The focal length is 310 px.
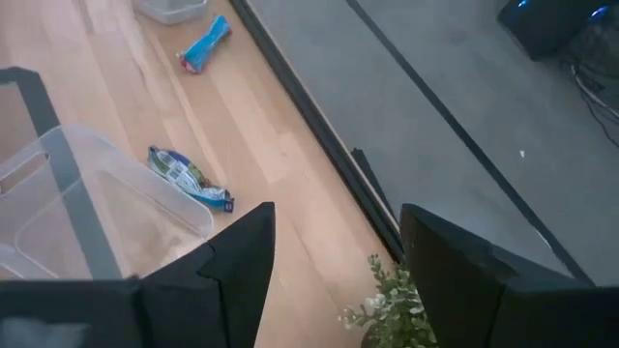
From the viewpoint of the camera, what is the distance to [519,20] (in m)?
2.212

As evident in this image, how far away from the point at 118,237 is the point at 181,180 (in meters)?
0.095

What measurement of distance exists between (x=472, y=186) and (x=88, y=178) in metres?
1.642

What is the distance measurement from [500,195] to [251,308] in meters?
1.831

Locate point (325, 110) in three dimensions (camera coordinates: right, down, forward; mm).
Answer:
(83, -319, 1590)

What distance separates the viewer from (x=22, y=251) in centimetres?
33.5

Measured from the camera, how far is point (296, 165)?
457 mm

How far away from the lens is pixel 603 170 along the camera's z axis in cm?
188.1

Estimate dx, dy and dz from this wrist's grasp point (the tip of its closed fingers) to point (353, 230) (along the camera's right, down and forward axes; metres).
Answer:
(0.051, 0.059, 0.324)

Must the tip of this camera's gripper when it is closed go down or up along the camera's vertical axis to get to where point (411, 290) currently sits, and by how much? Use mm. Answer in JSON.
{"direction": "down", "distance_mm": 74}

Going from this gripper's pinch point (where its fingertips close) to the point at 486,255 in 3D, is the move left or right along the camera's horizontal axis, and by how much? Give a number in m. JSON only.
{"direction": "right", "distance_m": 0.029}

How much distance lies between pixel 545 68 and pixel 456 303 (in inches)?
110.17

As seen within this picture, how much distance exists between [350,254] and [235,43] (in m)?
0.394

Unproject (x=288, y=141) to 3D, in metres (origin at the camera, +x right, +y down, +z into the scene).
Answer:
(-0.030, -0.048, 0.472)

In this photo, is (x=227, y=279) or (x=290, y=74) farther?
(x=290, y=74)

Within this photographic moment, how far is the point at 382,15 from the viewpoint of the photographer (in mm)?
2044

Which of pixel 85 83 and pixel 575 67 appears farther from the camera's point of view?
pixel 575 67

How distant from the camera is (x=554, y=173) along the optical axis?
1777 millimetres

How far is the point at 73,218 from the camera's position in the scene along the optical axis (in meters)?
0.360

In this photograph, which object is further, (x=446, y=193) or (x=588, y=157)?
(x=588, y=157)

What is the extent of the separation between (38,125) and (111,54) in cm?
14.6

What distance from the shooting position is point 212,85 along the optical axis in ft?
1.595

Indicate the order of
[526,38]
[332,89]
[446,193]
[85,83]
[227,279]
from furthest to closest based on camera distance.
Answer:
[526,38], [332,89], [446,193], [85,83], [227,279]

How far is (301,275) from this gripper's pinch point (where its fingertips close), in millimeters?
303

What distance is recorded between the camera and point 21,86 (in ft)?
1.370

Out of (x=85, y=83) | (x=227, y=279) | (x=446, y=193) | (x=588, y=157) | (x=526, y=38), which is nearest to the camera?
(x=227, y=279)

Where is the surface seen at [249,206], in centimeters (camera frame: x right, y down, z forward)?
(-7.9, 4.3, 41.5)
